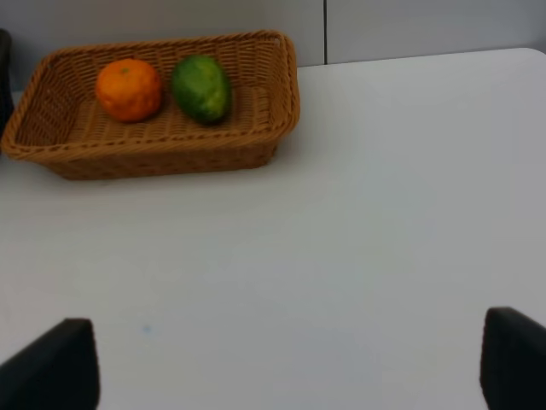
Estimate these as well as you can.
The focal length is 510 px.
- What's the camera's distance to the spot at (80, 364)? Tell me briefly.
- About 110 millimetres from the camera.
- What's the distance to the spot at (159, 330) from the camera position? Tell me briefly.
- It's about 411 millimetres away.
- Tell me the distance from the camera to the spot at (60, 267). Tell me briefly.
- 467 millimetres, roughly.
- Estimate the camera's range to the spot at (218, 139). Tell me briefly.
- The spot at (218, 139) sits about 469 millimetres away.
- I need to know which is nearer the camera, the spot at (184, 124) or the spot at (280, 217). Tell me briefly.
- The spot at (280, 217) is nearer the lens.
